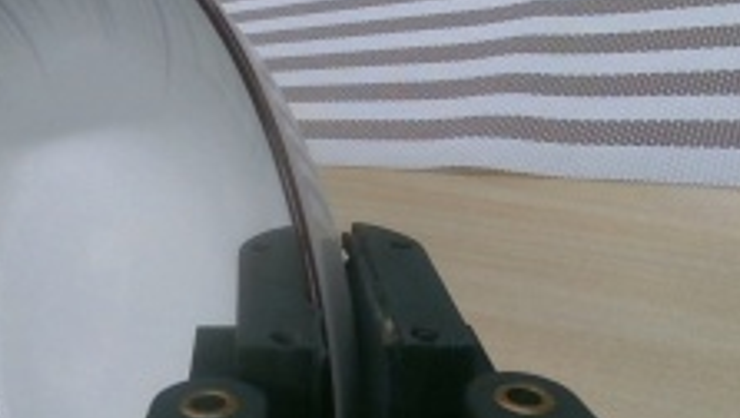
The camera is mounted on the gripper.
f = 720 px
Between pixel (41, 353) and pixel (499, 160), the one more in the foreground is pixel (41, 353).
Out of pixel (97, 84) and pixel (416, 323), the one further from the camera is pixel (97, 84).
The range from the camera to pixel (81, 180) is 168 mm.
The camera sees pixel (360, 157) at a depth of 290 mm.
